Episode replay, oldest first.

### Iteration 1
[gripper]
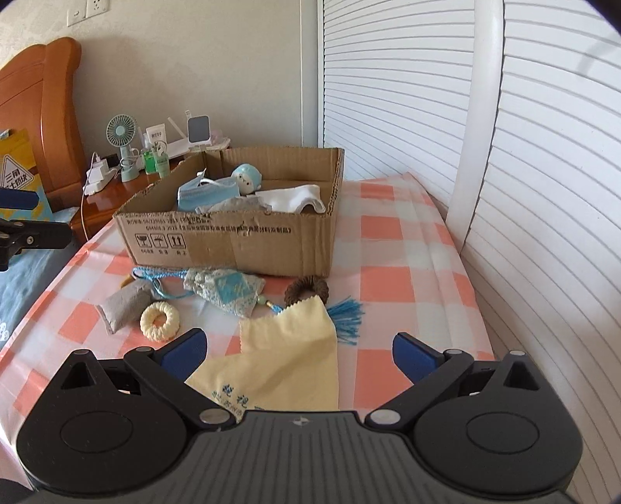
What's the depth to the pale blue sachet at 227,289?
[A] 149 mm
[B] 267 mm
[B]

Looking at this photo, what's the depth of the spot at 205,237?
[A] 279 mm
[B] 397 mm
[A]

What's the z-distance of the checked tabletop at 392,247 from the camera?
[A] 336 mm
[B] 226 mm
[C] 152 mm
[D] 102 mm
[A]


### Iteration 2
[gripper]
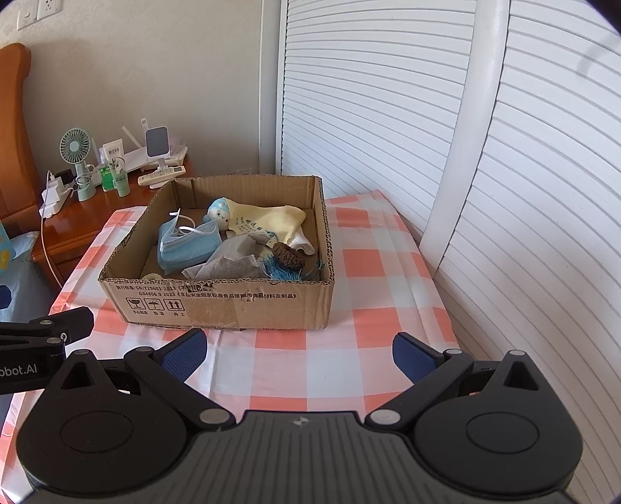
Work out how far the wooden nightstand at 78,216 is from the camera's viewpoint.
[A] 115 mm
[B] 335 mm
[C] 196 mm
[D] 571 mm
[D]

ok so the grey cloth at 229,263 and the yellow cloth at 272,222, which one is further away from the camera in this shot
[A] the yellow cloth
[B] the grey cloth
[A]

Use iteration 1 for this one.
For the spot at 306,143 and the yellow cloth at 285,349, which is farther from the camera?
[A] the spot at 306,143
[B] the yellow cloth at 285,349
[A]

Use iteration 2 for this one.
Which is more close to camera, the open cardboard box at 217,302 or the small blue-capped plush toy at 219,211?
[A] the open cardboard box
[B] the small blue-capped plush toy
[A]

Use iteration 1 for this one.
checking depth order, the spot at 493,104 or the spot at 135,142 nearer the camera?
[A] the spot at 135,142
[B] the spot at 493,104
[B]

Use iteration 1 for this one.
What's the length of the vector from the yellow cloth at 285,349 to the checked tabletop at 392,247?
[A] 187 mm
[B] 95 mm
[A]

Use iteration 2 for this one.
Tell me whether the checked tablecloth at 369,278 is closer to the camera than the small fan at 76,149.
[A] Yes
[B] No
[A]

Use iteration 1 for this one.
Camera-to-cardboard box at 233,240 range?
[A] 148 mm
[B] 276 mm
[B]

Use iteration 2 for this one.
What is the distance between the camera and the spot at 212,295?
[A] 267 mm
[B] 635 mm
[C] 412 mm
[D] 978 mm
[A]

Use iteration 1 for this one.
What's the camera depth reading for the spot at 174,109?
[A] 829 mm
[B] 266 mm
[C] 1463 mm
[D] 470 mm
[A]

